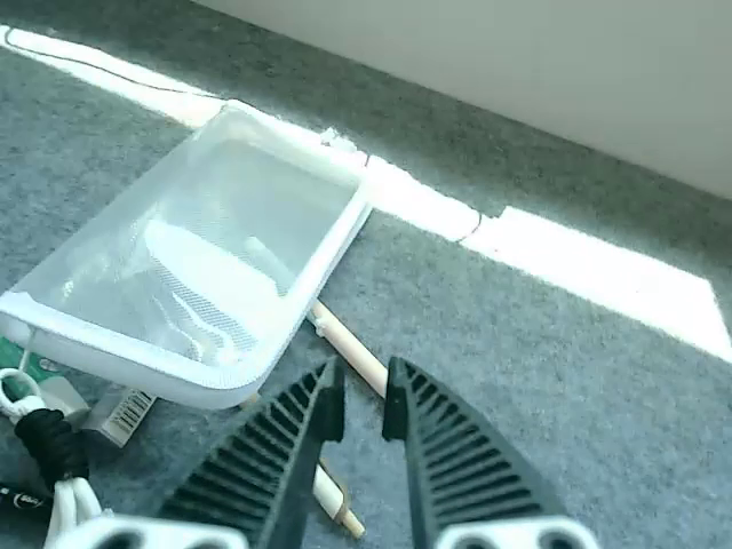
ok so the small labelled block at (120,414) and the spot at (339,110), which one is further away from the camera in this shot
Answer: the spot at (339,110)
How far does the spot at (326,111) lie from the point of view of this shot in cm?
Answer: 43.1 cm
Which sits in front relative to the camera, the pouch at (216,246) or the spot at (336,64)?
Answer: the pouch at (216,246)
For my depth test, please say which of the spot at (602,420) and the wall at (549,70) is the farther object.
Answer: the wall at (549,70)
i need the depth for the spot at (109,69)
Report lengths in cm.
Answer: 40.9 cm
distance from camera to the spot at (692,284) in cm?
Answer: 38.3 cm
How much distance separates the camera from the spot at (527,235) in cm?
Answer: 38.2 cm
